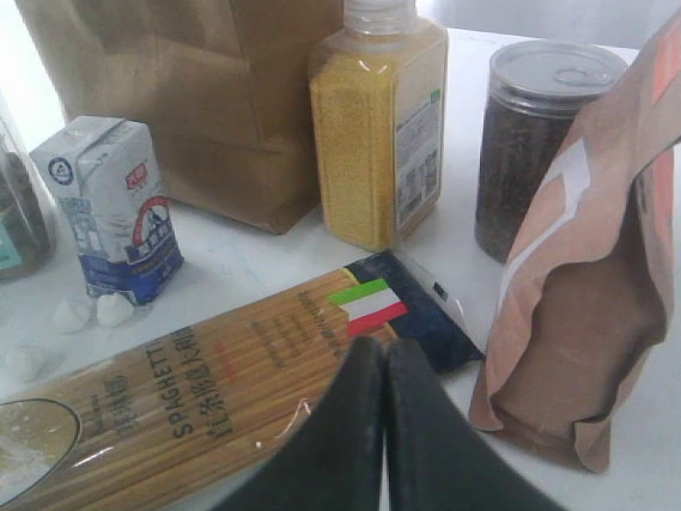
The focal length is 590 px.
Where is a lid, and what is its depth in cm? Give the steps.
Pixel: (378, 5)
Edges: (344, 6), (414, 6)
Size in pixels = 414 − 344 = 70 px
Physical size ≈ 4.0 cm
Distance from the camera = focal length × physical size / size in pixels = 590 × 4.0 / 70 = 33.7 cm
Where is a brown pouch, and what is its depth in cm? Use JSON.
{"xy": [587, 293], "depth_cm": 22.0}
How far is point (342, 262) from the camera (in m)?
0.381
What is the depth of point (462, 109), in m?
0.562
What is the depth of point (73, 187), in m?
0.298
